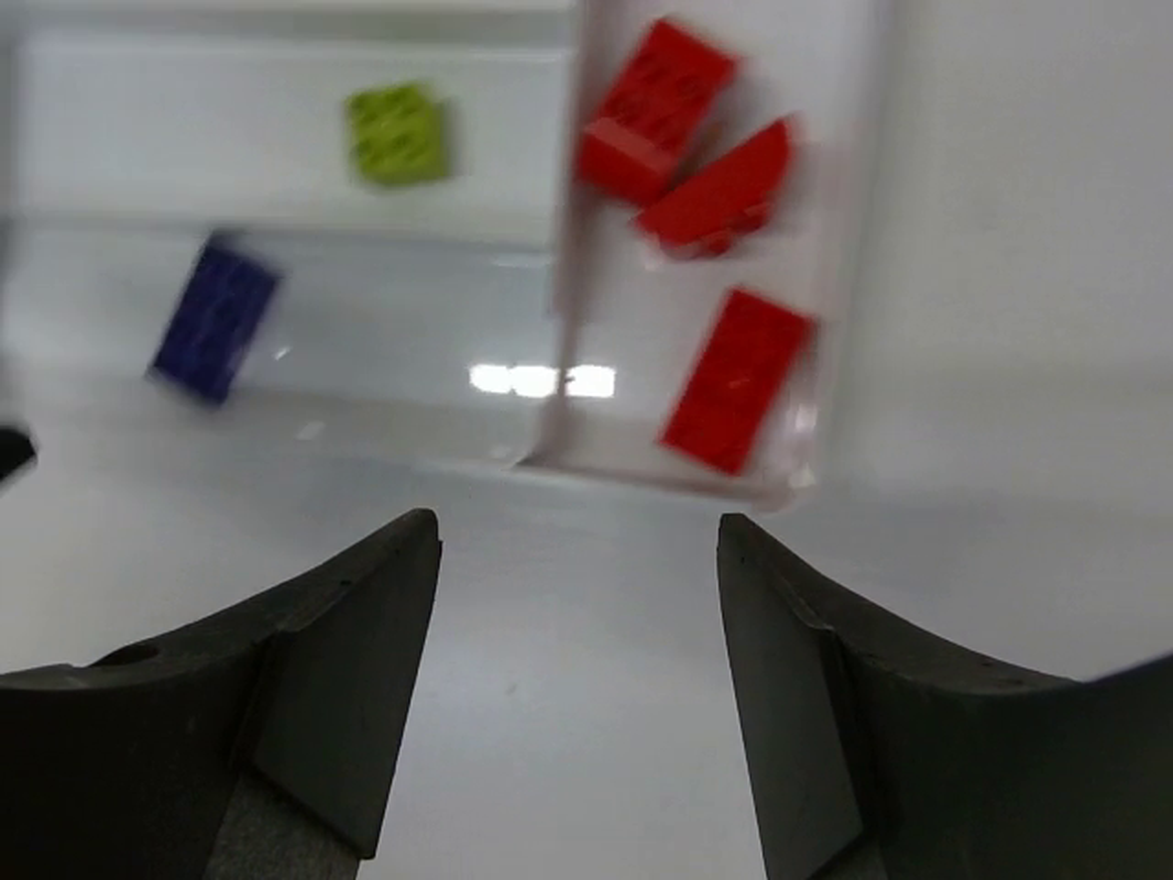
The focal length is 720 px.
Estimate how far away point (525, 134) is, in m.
0.278
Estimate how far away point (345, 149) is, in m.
0.289
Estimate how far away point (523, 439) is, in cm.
28.5
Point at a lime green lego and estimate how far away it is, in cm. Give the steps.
Pixel: (396, 123)
Opposite edges: (392, 89), (403, 184)
Size in the image = sqrt((403 - 392)^2 + (184 - 89)^2) = 96 px
Actual size: about 3.3 cm
Depth = focal length * actual size / size in the image = 720 * 3.3 / 96 = 24.8 cm
